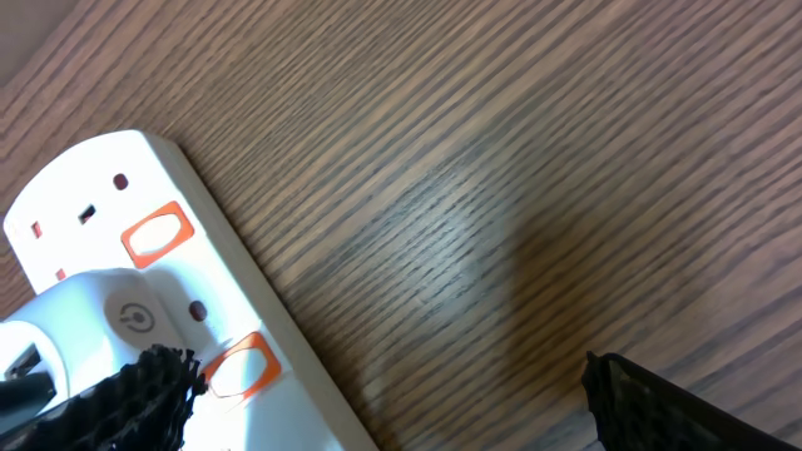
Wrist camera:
Estimate the distance between the camera and the socket at (223, 298). Use inches. Format: JSON
Answer: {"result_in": 5.1}
From the jaws, how far left or right is the socket at (223, 298) (inches)? Format: JSON Count right as positive.
Answer: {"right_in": -2.2}
